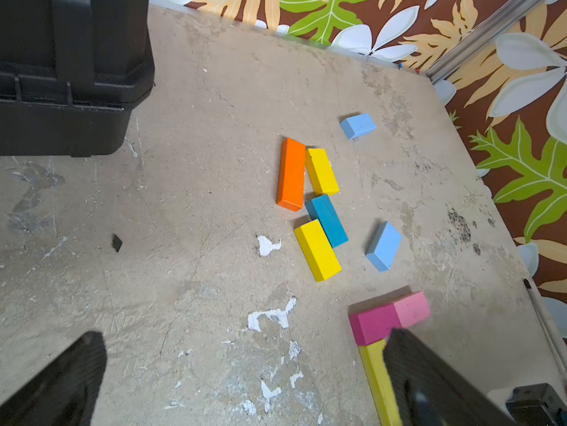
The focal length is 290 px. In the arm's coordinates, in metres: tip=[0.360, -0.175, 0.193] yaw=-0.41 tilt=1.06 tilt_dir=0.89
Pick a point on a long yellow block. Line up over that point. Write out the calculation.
Long yellow block: pixel (371, 352)
Going straight down, the gripper lands at: (154, 358)
Offset right in the picture ≈ 0.220 m
Offset up in the picture ≈ 0.006 m
Picture right, in the arm's axes = (cos(yaw), sin(yaw)) = (cos(-0.41), sin(-0.41)) = (0.917, -0.399)
Picture up, in the arm's axes = (-sin(yaw), cos(yaw)) = (0.399, 0.917)
Move = offset right · picture right + offset up · picture up = 0.220 · (0.917, -0.399) + 0.006 · (0.399, 0.917) = (0.204, -0.082) m
New position = tip + move = (0.360, -0.175) + (0.204, -0.082) = (0.564, -0.257) m
Distance to move = √(0.204² + (-0.082)²) = 0.220 m
Already lined up (within 0.02 m)? 0.220 ≥ 0.02, so no
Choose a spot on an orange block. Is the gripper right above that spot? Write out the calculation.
Orange block: pixel (292, 168)
Going straight down, the gripper lands at: (154, 358)
Offset right in the picture ≈ 0.132 m
Offset up in the picture ≈ 0.193 m
Picture right, in the arm's axes = (cos(yaw), sin(yaw)) = (cos(-0.41), sin(-0.41)) = (0.917, -0.399)
Picture up, in the arm's axes = (-sin(yaw), cos(yaw)) = (0.399, 0.917)
Move = offset right · picture right + offset up · picture up = 0.132 · (0.917, -0.399) + 0.193 · (0.399, 0.917) = (0.198, 0.124) m
New position = tip + move = (0.360, -0.175) + (0.198, 0.124) = (0.558, -0.051) m
Distance to move = √(0.198² + 0.124²) = 0.234 m
Lined up (within 0.02 m)? 0.234 ≥ 0.02, so no
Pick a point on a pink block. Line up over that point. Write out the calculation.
Pink block: pixel (405, 312)
Going straight down, the gripper lands at: (154, 358)
Offset right in the picture ≈ 0.283 m
Offset up in the picture ≈ 0.047 m
Picture right, in the arm's axes = (cos(yaw), sin(yaw)) = (cos(-0.41), sin(-0.41)) = (0.917, -0.399)
Picture up, in the arm's axes = (-sin(yaw), cos(yaw)) = (0.399, 0.917)
Move = offset right · picture right + offset up · picture up = 0.283 · (0.917, -0.399) + 0.047 · (0.399, 0.917) = (0.278, -0.070) m
New position = tip + move = (0.360, -0.175) + (0.278, -0.070) = (0.638, -0.245) m
Distance to move = √(0.278² + (-0.070)²) = 0.287 m
Already lined up (within 0.02 m)? 0.287 ≥ 0.02, so no
